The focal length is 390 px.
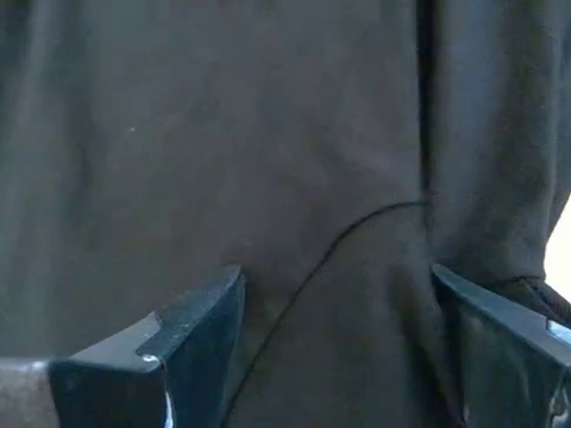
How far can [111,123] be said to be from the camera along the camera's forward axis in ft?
0.435

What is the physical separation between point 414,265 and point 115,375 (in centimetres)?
8.3

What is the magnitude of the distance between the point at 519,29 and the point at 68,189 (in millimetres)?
151

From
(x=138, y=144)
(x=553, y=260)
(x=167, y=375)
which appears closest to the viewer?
(x=167, y=375)

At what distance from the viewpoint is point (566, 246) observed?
0.104 meters

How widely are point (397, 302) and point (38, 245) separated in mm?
118

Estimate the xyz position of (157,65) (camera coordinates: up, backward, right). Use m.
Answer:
(0.051, -0.133, -0.044)

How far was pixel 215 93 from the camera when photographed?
0.128 m

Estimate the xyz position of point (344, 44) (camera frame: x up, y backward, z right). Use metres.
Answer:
(0.054, -0.122, 0.019)

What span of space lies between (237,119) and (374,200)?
51mm

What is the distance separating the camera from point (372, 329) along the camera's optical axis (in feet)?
0.348

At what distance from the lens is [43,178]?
0.133 meters

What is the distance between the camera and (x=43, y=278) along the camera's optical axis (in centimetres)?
12.7

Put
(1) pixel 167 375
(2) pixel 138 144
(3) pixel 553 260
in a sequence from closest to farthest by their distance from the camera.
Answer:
(1) pixel 167 375 < (3) pixel 553 260 < (2) pixel 138 144

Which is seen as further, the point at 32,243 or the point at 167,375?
the point at 32,243

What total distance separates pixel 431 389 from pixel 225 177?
84 mm

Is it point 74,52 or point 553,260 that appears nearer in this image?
point 553,260

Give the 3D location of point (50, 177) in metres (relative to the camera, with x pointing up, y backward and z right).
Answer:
(0.013, -0.132, -0.081)

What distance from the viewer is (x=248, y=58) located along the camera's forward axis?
128mm

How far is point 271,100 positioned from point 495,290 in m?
0.086

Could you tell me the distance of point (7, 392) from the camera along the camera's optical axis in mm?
35

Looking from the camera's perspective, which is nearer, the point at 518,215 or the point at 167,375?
the point at 167,375

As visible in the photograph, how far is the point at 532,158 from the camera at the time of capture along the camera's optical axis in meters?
0.106
